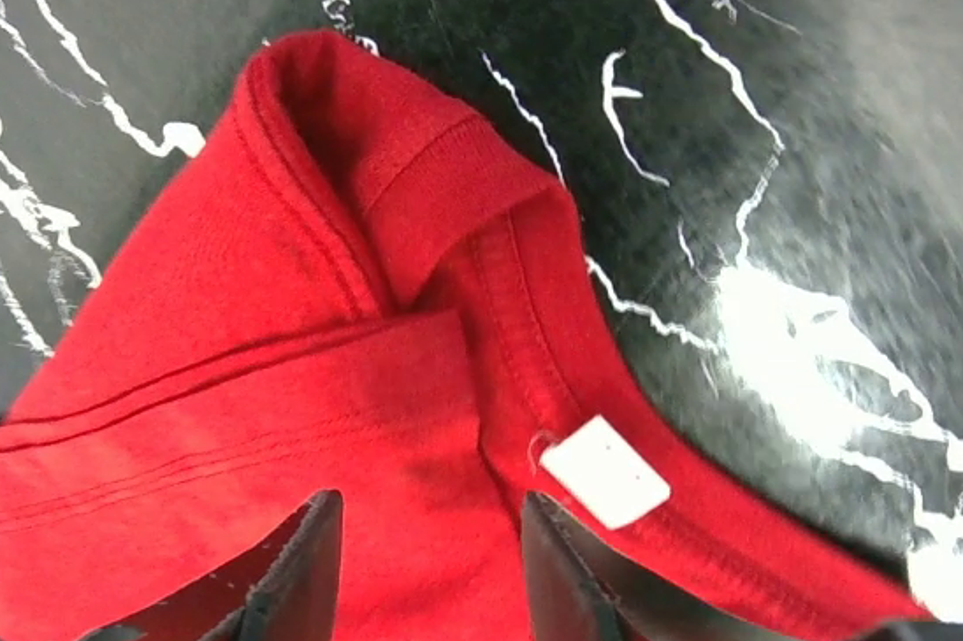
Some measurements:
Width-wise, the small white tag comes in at 27 mm.
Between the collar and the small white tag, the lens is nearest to the collar.
